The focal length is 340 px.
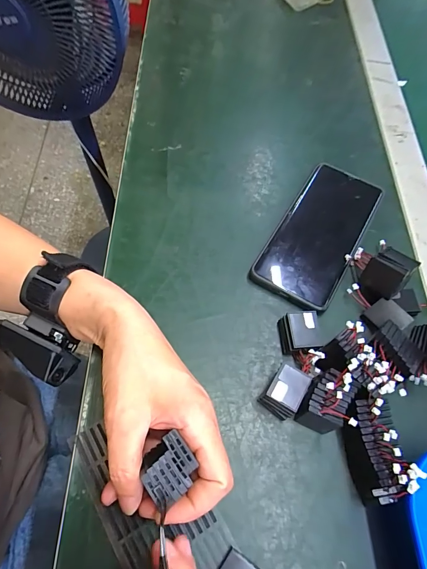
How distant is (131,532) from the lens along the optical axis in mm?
217

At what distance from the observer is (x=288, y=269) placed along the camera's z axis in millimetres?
317

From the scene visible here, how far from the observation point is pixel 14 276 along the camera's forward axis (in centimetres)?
26.1

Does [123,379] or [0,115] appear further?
[0,115]

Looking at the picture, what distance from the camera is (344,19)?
53.0 centimetres

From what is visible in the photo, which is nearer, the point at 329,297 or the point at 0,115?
the point at 329,297

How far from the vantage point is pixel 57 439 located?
1.339ft

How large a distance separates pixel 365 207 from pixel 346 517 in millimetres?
276

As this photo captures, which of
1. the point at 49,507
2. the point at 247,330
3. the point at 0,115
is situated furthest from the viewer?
the point at 0,115

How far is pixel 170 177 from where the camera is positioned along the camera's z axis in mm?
372

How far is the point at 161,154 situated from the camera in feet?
1.273

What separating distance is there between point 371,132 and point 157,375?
396 mm

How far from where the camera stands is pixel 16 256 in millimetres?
262

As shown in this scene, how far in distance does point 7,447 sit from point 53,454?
0.091 m

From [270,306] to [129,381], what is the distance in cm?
15.2

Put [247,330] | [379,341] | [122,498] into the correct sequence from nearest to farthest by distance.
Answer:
[122,498] < [379,341] < [247,330]

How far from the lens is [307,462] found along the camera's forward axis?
0.249 m

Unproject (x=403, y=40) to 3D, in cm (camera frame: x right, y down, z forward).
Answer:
(33.9, -43.5, 66.0)

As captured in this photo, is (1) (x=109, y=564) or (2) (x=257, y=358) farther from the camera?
(2) (x=257, y=358)

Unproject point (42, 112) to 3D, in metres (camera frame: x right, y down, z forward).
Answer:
(-0.288, -0.286, 0.584)

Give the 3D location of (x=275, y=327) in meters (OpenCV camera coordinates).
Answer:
(0.054, 0.039, 0.299)

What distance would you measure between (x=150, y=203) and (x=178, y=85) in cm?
19.5

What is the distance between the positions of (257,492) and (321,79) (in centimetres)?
49.1
